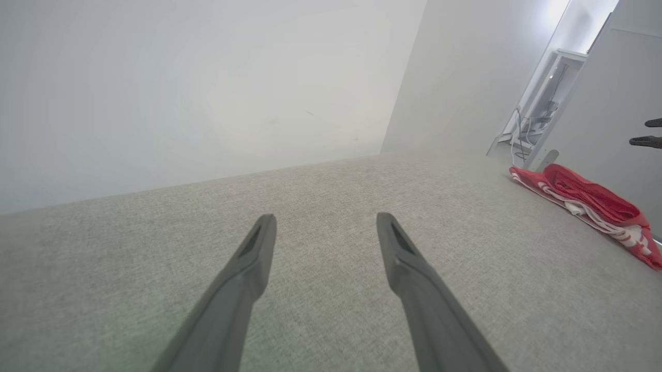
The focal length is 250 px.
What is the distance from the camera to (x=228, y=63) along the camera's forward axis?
1.201 feet

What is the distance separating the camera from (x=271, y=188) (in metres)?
0.257

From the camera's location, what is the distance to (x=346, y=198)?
0.257m

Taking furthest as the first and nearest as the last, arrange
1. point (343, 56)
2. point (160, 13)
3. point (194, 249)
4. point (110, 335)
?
point (343, 56)
point (160, 13)
point (194, 249)
point (110, 335)

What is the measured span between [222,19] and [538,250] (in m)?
0.452

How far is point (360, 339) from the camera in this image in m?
0.141

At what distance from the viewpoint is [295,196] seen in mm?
249

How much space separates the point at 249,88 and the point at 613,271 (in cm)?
49.9

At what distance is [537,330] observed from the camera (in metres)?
0.165

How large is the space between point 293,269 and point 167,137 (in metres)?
0.311

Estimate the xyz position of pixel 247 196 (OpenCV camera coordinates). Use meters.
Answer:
(-0.076, 0.016, 0.241)

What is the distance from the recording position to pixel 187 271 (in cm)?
16.1

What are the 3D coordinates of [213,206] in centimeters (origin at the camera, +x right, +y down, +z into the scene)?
(-10.1, 2.3, 22.2)

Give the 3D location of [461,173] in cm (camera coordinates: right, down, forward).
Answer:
(19.0, -0.8, 36.6)

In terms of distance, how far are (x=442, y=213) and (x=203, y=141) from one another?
358mm

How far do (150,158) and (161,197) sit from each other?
0.620 feet

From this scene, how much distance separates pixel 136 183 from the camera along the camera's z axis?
37.3 centimetres

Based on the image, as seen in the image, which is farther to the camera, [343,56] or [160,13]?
[343,56]

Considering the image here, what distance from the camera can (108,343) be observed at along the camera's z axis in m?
0.121

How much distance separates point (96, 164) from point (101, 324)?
0.296 m

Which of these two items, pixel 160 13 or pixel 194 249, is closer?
pixel 194 249

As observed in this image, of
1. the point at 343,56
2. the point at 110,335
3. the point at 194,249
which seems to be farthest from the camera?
the point at 343,56

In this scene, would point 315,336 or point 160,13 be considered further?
point 160,13
